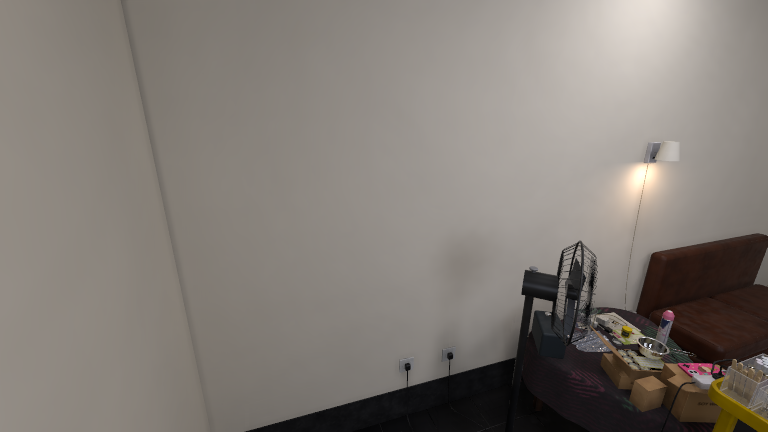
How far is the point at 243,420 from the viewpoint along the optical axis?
156.9 centimetres

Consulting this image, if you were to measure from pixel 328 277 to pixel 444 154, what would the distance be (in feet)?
2.537

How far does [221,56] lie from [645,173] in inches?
90.93

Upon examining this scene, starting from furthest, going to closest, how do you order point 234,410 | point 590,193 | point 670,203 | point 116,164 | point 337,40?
point 670,203
point 590,193
point 234,410
point 337,40
point 116,164

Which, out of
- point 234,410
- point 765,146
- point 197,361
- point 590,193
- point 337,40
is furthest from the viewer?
point 765,146

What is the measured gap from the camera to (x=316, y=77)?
1.241 m

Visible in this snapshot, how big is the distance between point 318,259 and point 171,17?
100.2 centimetres

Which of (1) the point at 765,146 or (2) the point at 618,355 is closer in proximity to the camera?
(2) the point at 618,355

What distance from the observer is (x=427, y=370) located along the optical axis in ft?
6.108

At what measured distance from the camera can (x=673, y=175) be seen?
206.0 centimetres

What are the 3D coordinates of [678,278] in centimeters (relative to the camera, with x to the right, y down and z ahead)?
(197.5, 41.9, 220.2)

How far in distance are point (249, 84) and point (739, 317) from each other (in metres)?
3.127

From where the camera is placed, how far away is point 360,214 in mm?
1458

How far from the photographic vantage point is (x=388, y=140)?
1402 millimetres

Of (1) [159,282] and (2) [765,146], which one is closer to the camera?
(1) [159,282]

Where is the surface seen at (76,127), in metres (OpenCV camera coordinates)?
(-0.663, -0.191, 0.708)

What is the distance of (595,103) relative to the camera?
1.701 meters

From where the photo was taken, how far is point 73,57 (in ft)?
2.371

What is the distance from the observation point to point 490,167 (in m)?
1.607

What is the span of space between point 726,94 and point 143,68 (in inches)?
119.33

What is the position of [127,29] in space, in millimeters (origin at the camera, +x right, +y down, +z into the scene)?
(-803, -584, 1028)

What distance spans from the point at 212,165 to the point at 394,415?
1.633m
